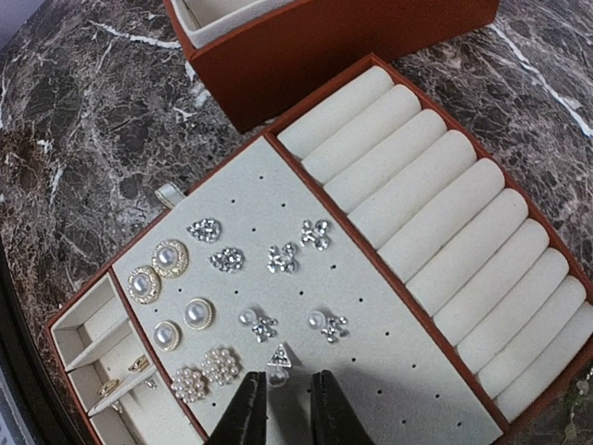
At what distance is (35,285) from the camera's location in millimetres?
165

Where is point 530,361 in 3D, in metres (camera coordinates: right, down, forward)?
(0.086, 0.049, 0.083)

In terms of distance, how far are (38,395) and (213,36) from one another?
23.3cm

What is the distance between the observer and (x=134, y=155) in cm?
16.8

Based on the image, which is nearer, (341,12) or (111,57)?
(341,12)

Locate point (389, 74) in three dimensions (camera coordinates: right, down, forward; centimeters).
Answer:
(4.4, -6.4, 12.2)

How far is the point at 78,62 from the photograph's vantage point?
219mm

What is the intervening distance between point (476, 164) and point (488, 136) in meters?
0.040

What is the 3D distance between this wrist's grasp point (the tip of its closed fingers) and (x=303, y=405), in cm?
1.1

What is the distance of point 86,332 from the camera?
14.1cm

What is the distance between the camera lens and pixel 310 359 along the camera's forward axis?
0.326 feet

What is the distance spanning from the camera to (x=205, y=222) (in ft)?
0.388

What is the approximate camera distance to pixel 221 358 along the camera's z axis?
4.06 inches

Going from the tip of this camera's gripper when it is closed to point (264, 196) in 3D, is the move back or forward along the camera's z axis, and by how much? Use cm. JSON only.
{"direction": "forward", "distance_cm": 2.4}

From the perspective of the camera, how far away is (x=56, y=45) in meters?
0.247

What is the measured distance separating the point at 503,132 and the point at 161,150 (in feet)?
0.588

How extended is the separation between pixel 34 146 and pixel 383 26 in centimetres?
26.9

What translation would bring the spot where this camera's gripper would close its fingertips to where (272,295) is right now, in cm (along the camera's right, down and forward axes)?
(-0.6, -2.7, 1.4)

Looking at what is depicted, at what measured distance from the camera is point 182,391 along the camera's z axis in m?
0.103

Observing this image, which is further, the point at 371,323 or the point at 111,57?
the point at 111,57

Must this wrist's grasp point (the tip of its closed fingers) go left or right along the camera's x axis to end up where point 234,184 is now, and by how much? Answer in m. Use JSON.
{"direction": "left", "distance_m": 0.021}

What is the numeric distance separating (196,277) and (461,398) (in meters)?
0.105

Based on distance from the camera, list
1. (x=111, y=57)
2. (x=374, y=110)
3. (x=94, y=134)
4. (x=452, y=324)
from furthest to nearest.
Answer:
(x=111, y=57)
(x=94, y=134)
(x=374, y=110)
(x=452, y=324)

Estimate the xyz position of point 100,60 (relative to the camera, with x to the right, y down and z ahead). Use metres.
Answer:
(-0.156, -0.135, 0.209)

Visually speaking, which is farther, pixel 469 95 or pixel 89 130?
pixel 89 130

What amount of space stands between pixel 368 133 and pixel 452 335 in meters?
0.080

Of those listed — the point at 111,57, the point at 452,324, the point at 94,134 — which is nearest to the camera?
the point at 452,324
